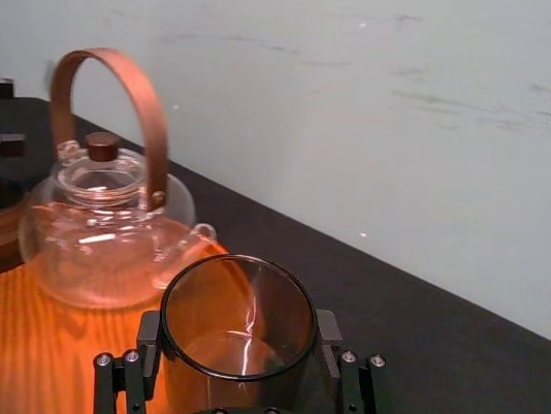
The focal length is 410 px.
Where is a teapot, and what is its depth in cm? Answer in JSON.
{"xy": [109, 231], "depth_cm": 29.1}
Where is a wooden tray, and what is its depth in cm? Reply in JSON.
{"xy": [29, 346], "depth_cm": 28.3}
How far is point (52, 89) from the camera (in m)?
0.321
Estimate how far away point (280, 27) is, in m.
0.419
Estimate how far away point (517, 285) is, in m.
0.343
